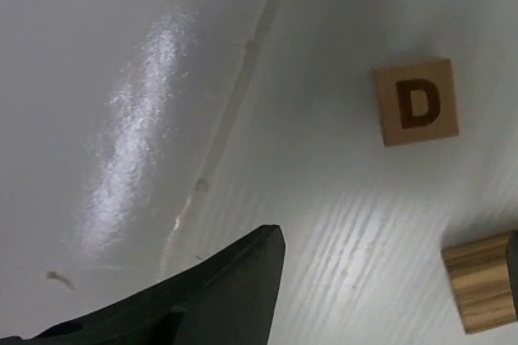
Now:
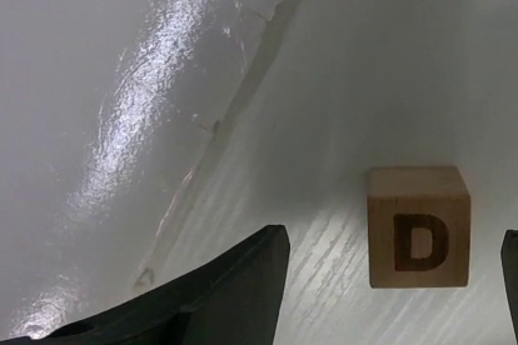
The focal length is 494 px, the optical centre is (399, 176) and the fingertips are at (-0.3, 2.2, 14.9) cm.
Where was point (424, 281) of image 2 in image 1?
[425, 135]
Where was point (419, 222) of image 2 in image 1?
[416, 86]
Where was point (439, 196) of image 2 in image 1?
[428, 62]
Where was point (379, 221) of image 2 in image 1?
[385, 89]
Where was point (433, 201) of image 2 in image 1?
[424, 67]
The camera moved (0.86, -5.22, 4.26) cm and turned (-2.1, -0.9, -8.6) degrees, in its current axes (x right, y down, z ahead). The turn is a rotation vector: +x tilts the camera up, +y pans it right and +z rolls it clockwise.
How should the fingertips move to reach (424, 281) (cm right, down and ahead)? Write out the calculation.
Same point in image 1: (425, 135)
Lens distortion: small
Corrected for the turn = (425, 135) rotated by (2.1, 0.9, 8.6) degrees = (440, 122)
Parallax in y = 122 − 281 = -159 px
Pixels from centre = 122 − 176 = -54 px
Depth = (focal length × move down − pixels from centre × move ahead) ÷ parallax = (494 × (-5.22) − (-54) × 4.26) ÷ (-159) = (-2578.68 − (-230.04)) ÷ (-159) = -2348.64 ÷ (-159) = 14.8 cm
Right of the camera = (x − centre x) × depth ÷ focal length = (424 − 399) × 14.8 ÷ 494 = 0.7 cm
Down from the camera = (y − centre y) × depth ÷ focal length = (281 − 176) × 14.8 ÷ 494 = 3.1 cm
Offset = (right, down, depth) − fingertips = (0.7, 3.1, 14.8) − (-0.3, 2.2, 14.9) = (1.0, 0.9, -0.1) cm
Between the fingers? yes
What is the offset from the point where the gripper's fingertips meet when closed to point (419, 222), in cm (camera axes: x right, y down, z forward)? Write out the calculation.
Same point in image 1: (416, 86)
Lens distortion: small
Corrected for the turn = (416, 86) rotated by (2.1, 0.9, 8.6) degrees = (439, 71)
Parallax in y = 71 − 222 = -151 px
Pixels from centre = 71 − 176 = -105 px
Depth = (focal length × move down − pixels from centre × move ahead) ÷ parallax = (494 × (-5.22) − (-105) × 4.26) ÷ (-151) = (-2578.68 − (-447.3)) ÷ (-151) = -2131.38 ÷ (-151) = 14.1 cm
Right of the camera = (x − centre x) × depth ÷ focal length = (419 − 399) × 14.1 ÷ 494 = 0.6 cm
Down from the camera = (y − centre y) × depth ÷ focal length = (222 − 176) × 14.1 ÷ 494 = 1.3 cm
Offset = (right, down, depth) − fingertips = (0.6, 1.3, 14.1) − (-0.3, 2.2, 14.9) = (0.9, -0.9, -0.8) cm
Between the fingers? maybe
